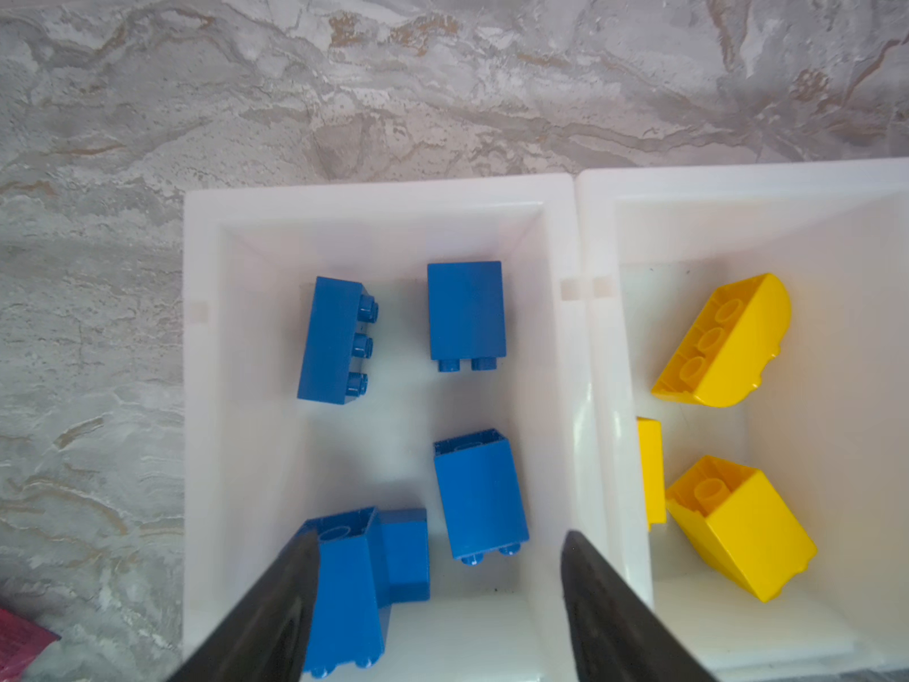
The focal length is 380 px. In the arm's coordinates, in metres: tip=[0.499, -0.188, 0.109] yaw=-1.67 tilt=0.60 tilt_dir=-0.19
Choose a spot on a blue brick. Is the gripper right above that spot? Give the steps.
Blue brick: at (472, 460)
Where the gripper would land: (429, 473)
Error right in the image: about 0.016 m
Error up in the image: about 0.011 m
Image right, in the arm's axes = (cos(yaw), sin(yaw)) = (cos(-1.67), sin(-1.67)) = (-0.099, -0.995)
Image up, in the arm's axes = (-sin(yaw), cos(yaw)) = (0.995, -0.099)
Move = error right * image right + error up * image up = 0.016 * (-0.099, -0.995) + 0.011 * (0.995, -0.099) = (0.009, -0.017) m
New position = tip + move = (0.499, -0.188) + (0.009, -0.017) = (0.508, -0.205) m
Length of the move = sqrt(0.009^2 + (-0.017)^2) = 0.019 m
Lined up (within 0.02 m)? 0.019 < 0.02, so yes
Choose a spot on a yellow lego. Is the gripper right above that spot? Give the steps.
Yellow lego: at (711, 375)
Where the gripper would land: (429, 473)
Error right in the image: about 0.118 m
Error up in the image: about 0.042 m
Image right, in the arm's axes = (cos(yaw), sin(yaw)) = (cos(-1.67), sin(-1.67)) = (-0.099, -0.995)
Image up, in the arm's axes = (-sin(yaw), cos(yaw)) = (0.995, -0.099)
Move = error right * image right + error up * image up = 0.118 * (-0.099, -0.995) + 0.042 * (0.995, -0.099) = (0.030, -0.122) m
New position = tip + move = (0.499, -0.188) + (0.030, -0.122) = (0.529, -0.310) m
Length of the move = sqrt(0.030^2 + (-0.122)^2) = 0.126 m
Lined up (within 0.02 m)? 0.126 >= 0.02, so no
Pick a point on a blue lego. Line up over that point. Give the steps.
Blue lego: at (465, 285)
Where the gripper would land: (429, 473)
Error right in the image: about 0.014 m
Error up in the image: about 0.078 m
Image right, in the arm's axes = (cos(yaw), sin(yaw)) = (cos(-1.67), sin(-1.67)) = (-0.099, -0.995)
Image up, in the arm's axes = (-sin(yaw), cos(yaw)) = (0.995, -0.099)
Move = error right * image right + error up * image up = 0.014 * (-0.099, -0.995) + 0.078 * (0.995, -0.099) = (0.076, -0.022) m
New position = tip + move = (0.499, -0.188) + (0.076, -0.022) = (0.575, -0.210) m
Length of the move = sqrt(0.076^2 + (-0.022)^2) = 0.079 m
Already lined up (within 0.02 m)? 0.079 >= 0.02, so no
